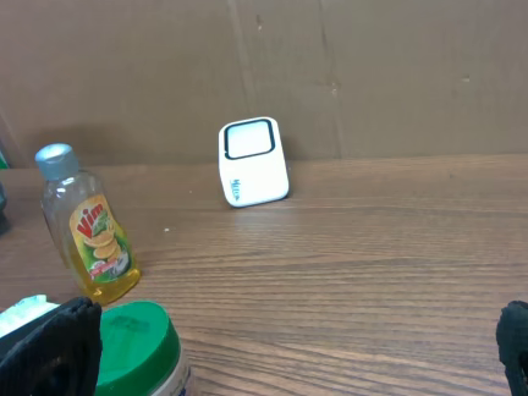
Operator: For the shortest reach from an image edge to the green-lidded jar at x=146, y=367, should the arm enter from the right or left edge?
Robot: Left
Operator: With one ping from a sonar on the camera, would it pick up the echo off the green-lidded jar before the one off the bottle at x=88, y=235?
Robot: Yes
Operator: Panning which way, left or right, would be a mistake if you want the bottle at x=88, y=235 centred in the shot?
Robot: Right
